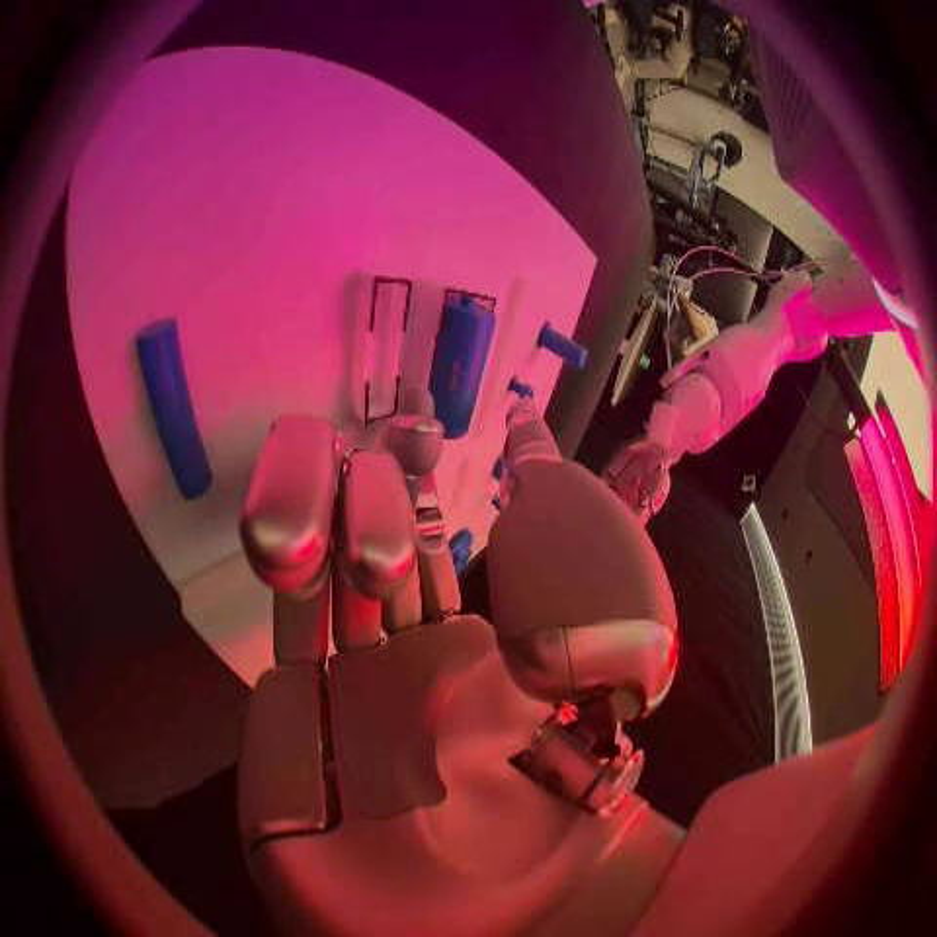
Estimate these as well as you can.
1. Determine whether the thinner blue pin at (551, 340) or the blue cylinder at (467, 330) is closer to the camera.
The blue cylinder
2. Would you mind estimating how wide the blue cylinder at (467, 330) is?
2.7 centimeters
